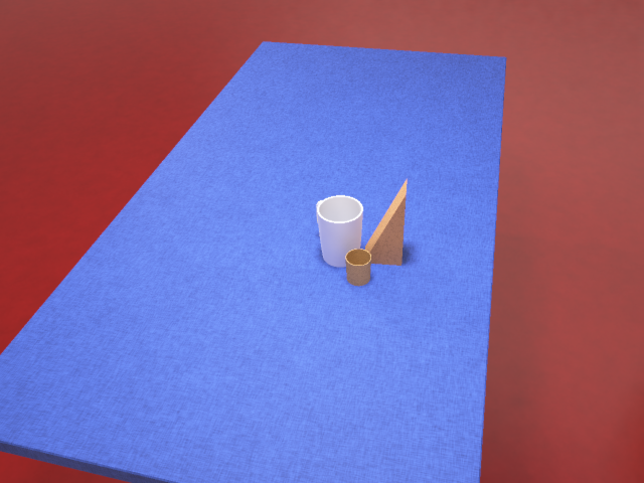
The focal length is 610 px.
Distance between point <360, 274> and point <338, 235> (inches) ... 2.9 inches
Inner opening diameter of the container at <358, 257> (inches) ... 1.6 inches
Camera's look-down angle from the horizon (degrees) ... 40 deg
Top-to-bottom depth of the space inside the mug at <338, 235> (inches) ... 3.9 inches
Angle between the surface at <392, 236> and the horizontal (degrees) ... 90 deg
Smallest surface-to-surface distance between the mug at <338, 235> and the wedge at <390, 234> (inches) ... 0.3 inches
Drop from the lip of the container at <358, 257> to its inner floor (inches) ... 1.7 inches
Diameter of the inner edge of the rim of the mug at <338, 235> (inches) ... 2.8 inches
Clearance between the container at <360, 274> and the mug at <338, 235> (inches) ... 0.4 inches
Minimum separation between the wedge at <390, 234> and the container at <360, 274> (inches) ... 0.7 inches
